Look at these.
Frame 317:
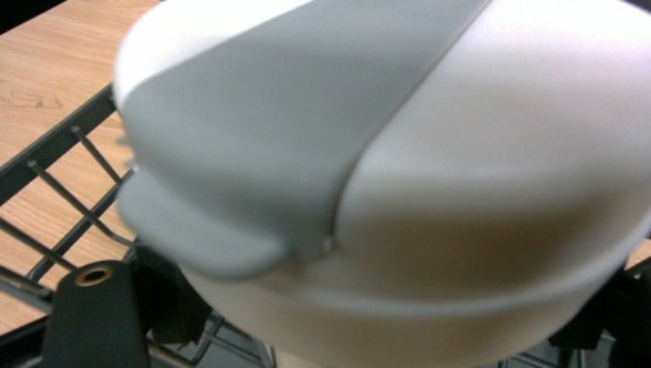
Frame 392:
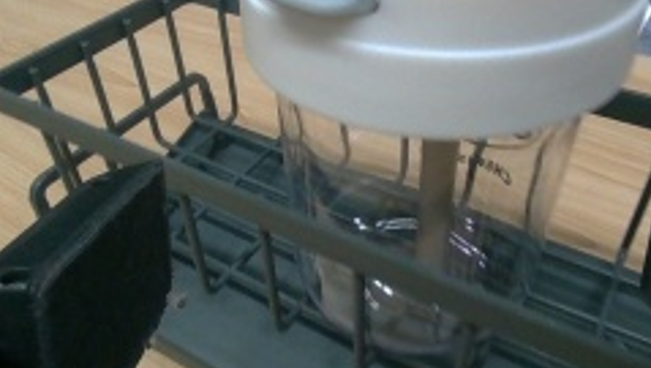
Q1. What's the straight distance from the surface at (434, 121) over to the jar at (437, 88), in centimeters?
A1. 0.6 centimeters

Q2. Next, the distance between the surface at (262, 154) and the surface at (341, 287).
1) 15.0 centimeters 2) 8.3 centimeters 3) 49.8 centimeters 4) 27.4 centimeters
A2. 1) 15.0 centimeters

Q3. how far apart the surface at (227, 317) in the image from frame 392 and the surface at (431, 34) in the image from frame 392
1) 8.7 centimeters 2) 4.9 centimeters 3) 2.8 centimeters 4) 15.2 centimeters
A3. 4) 15.2 centimeters

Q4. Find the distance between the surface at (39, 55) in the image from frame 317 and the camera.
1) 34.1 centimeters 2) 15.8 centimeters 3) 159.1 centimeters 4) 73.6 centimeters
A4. 1) 34.1 centimeters

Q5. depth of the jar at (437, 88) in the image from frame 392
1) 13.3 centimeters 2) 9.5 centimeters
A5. 2) 9.5 centimeters

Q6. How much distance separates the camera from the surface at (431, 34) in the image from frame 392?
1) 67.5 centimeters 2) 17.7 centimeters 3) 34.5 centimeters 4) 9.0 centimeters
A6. 4) 9.0 centimeters

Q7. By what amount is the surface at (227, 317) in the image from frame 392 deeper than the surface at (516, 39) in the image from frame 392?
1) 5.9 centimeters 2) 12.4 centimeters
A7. 2) 12.4 centimeters

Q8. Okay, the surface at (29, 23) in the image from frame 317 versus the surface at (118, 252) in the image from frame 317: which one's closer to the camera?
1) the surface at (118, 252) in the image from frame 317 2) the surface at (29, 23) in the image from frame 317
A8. 1) the surface at (118, 252) in the image from frame 317

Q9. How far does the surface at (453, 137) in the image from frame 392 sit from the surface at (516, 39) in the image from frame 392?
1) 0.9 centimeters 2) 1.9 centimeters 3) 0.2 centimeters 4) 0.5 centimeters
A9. 2) 1.9 centimeters

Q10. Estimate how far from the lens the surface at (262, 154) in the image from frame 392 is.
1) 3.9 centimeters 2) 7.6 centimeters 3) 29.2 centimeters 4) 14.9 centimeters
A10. 3) 29.2 centimeters

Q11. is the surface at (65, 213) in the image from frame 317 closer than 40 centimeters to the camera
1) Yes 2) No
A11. 1) Yes

